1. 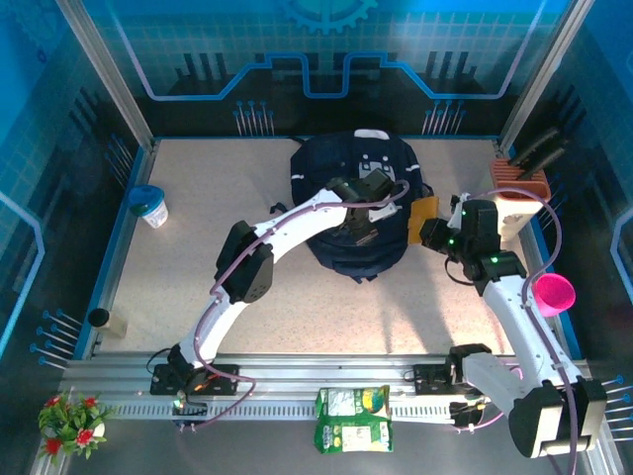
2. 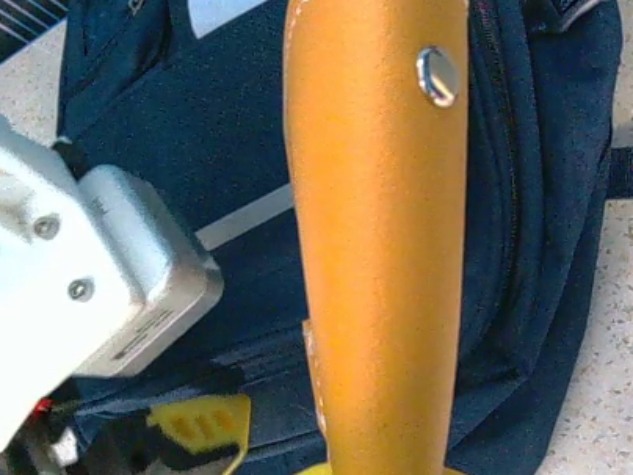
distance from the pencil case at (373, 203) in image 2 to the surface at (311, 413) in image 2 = 19.4 centimeters
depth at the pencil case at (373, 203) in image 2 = 5.9 centimeters
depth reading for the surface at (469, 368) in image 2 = 22.2 centimeters
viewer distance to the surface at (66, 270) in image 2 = 15.1 centimeters
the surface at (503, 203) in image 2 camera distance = 21.4 centimeters
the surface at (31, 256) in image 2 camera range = 15.6 centimeters
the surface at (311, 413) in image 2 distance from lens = 23.9 centimeters
